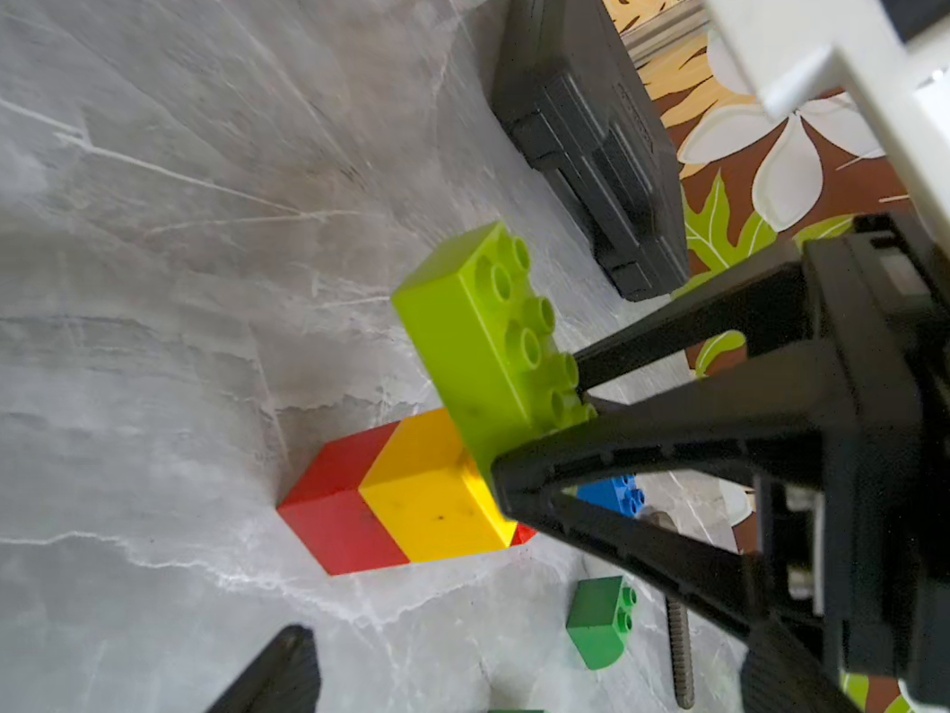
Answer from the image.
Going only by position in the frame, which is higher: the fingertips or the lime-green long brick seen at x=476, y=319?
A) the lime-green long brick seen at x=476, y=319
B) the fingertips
A
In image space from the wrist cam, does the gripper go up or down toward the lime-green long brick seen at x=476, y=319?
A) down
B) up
B
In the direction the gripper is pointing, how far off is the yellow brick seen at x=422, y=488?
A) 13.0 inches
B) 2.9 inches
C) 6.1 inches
B
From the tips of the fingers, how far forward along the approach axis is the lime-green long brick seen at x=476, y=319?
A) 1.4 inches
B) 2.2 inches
B
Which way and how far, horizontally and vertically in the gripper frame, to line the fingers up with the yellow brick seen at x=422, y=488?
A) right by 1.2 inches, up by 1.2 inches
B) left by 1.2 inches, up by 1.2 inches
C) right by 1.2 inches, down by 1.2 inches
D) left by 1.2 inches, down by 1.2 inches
D
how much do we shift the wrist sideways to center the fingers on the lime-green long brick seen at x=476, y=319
left by 0.4 inches
